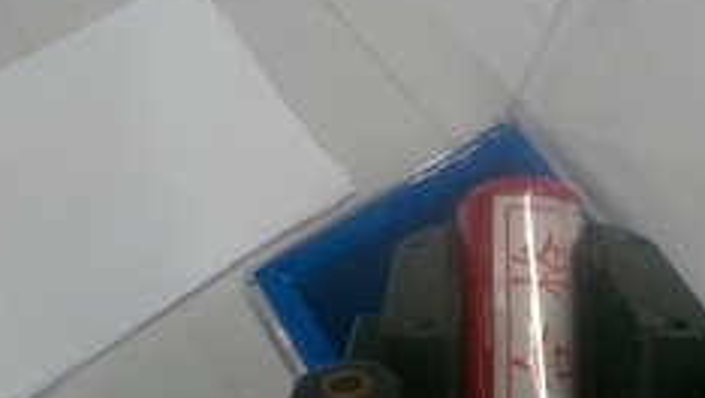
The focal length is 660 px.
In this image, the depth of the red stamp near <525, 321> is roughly 87 mm.
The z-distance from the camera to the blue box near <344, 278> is 171 mm.
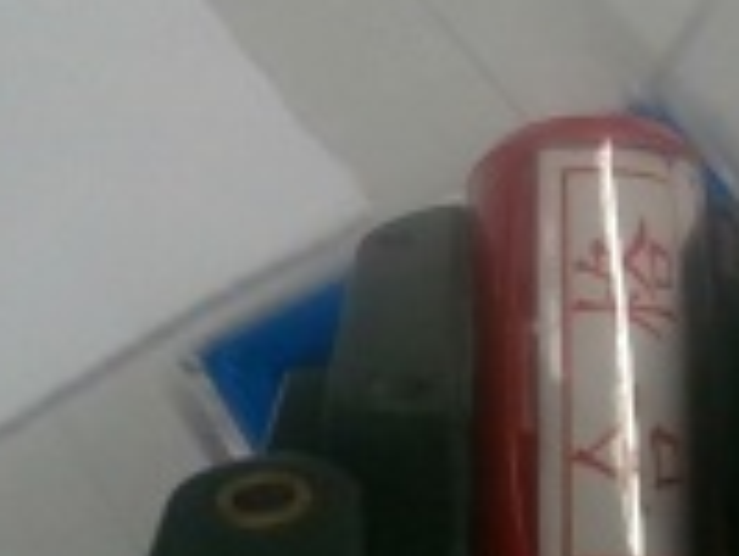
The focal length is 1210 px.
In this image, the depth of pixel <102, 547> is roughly 184 mm.
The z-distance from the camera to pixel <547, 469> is 89 mm.
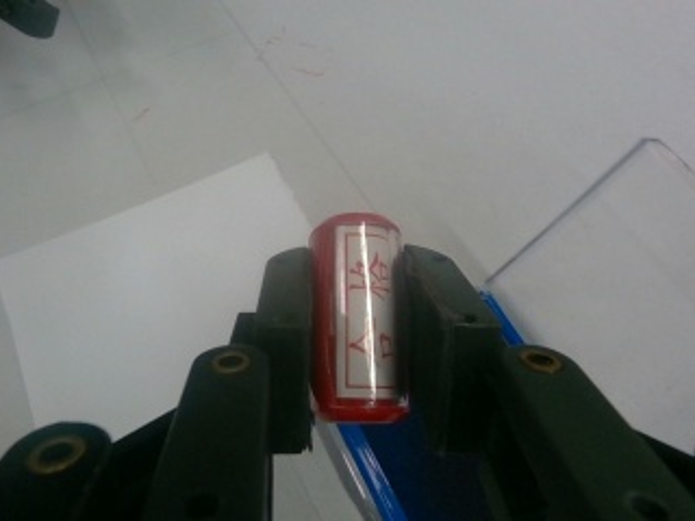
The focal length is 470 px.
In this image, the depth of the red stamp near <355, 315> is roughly 92 mm.
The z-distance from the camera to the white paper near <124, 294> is 210 mm.
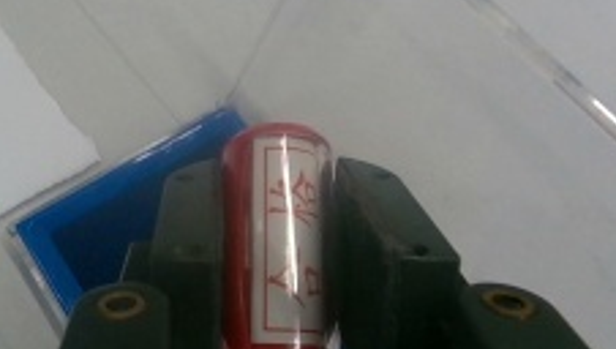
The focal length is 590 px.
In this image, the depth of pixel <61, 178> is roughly 198 mm.
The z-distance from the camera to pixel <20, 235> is 172 mm.
